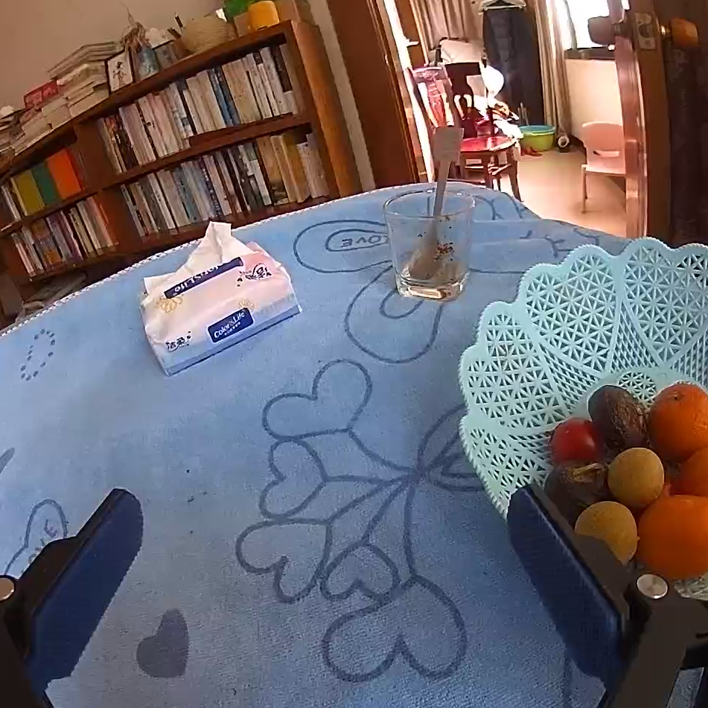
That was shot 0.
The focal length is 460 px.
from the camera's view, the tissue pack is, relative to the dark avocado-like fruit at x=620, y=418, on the left.
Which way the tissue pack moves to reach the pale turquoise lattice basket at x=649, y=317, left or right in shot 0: right.
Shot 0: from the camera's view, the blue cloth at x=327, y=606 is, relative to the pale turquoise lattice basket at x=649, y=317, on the left.
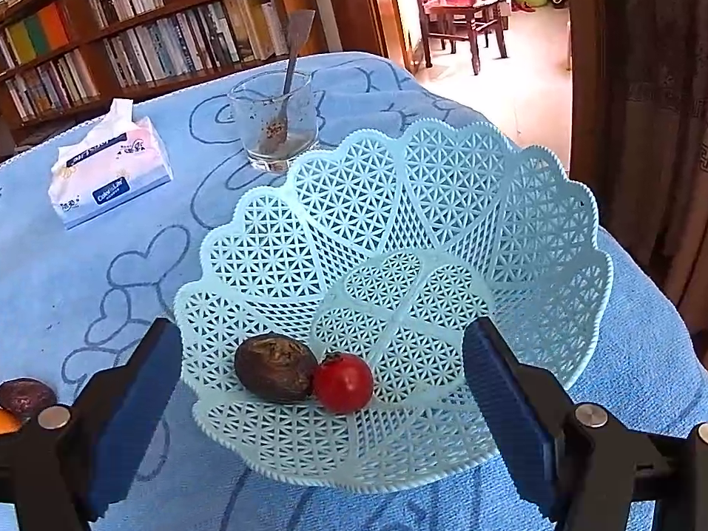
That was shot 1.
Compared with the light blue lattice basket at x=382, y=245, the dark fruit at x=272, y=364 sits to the left in the photo.
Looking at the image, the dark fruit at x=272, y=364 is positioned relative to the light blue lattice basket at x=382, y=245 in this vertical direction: down.
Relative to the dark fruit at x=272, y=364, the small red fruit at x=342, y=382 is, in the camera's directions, 1.3 inches to the right, 0.2 inches down and 0.3 inches back.
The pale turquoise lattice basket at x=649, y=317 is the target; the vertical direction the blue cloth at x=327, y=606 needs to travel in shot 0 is up.
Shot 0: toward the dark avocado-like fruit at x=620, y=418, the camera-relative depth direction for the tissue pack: closer
